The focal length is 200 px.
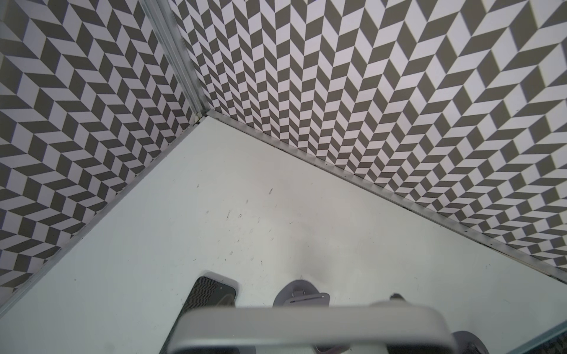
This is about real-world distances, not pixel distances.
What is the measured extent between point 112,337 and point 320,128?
474 millimetres

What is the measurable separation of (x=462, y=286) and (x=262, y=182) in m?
0.43

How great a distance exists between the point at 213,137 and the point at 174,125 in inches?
5.10

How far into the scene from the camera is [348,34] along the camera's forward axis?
272 millimetres

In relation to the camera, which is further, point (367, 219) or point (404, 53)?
point (367, 219)

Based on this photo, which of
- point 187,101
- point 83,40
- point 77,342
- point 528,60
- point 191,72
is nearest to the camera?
point 528,60

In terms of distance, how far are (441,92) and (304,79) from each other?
8.44 inches

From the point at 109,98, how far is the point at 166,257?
0.29 metres

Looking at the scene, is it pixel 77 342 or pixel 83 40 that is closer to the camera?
pixel 77 342

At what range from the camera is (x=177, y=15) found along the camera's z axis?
37.9 centimetres

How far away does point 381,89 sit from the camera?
0.31m

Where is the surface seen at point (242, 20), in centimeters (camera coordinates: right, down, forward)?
(-10.5, -26.7, 32.6)

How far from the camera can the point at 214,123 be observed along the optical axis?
49.2cm

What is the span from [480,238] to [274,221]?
0.45 m

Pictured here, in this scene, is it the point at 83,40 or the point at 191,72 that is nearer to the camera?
the point at 83,40

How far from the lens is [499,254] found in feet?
1.40

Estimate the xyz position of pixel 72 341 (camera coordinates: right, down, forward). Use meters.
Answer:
(-0.337, 0.197, 0.285)

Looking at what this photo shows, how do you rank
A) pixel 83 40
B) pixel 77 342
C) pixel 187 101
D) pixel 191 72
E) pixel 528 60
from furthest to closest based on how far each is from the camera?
pixel 187 101 → pixel 191 72 → pixel 83 40 → pixel 77 342 → pixel 528 60

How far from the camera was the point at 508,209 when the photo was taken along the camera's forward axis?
1.210 ft

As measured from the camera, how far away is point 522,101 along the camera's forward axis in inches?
9.59

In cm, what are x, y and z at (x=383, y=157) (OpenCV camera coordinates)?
(15.8, -7.0, 40.6)

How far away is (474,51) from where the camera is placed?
0.752 ft

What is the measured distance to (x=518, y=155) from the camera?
0.957 feet
